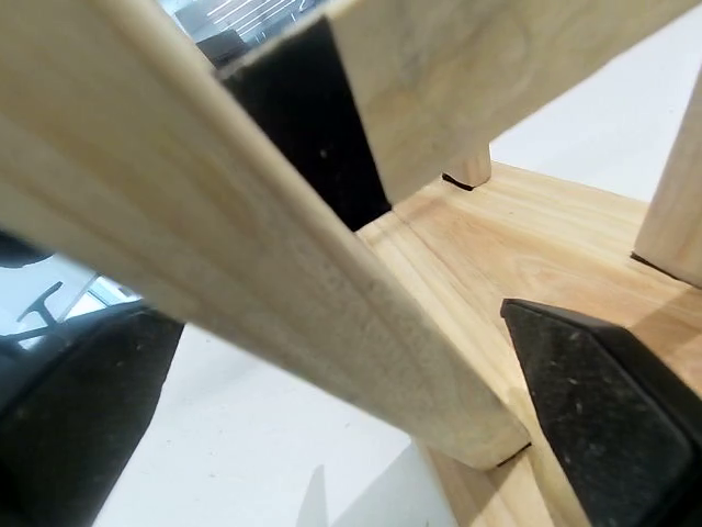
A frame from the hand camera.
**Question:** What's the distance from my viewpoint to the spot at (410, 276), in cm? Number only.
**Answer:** 19.1

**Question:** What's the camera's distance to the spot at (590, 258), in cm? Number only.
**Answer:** 14.0

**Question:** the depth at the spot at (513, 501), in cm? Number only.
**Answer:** 9.8

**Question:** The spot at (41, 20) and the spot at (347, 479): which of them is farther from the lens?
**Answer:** spot at (347, 479)

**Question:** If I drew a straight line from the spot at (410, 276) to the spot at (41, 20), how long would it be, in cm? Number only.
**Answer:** 17.4

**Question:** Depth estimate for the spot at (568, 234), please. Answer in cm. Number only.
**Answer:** 15.7

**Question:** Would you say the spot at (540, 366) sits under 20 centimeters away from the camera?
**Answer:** Yes

